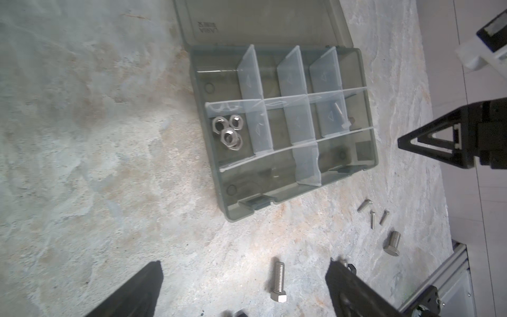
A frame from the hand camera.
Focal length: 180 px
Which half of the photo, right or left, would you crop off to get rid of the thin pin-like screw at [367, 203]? right
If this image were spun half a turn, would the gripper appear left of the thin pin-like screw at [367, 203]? no
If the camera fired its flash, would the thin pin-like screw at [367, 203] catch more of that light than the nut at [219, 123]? no
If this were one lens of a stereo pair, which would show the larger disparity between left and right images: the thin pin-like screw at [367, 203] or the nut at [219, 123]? the nut
